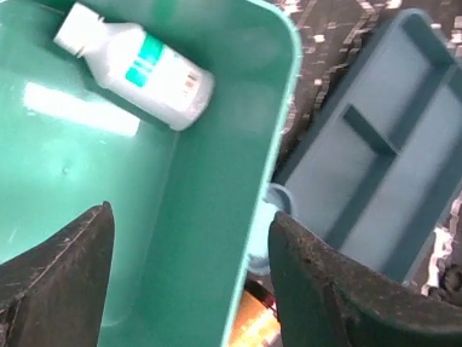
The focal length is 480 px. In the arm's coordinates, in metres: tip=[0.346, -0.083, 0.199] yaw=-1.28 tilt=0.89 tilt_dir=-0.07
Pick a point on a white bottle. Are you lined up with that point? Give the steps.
White bottle: pixel (132, 64)
Going straight down, the gripper lands at: (80, 170)
Offset right in the picture ≈ 0.023 m
Offset up in the picture ≈ 0.067 m
Picture right, in the arm's axes = (cos(yaw), sin(yaw)) = (cos(-1.28), sin(-1.28)) = (0.287, -0.958)
Picture up, in the arm's axes = (-sin(yaw), cos(yaw)) = (0.958, 0.287)
Move = offset right × picture right + offset up × picture up = 0.023 × (0.287, -0.958) + 0.067 × (0.958, 0.287) = (0.071, -0.003) m
New position = tip + move = (0.346, -0.083) + (0.071, -0.003) = (0.417, -0.086) m
Length of the move = √(0.071² + (-0.003)²) = 0.071 m
Lined up (within 0.02 m)? 0.071 ≥ 0.02, so no
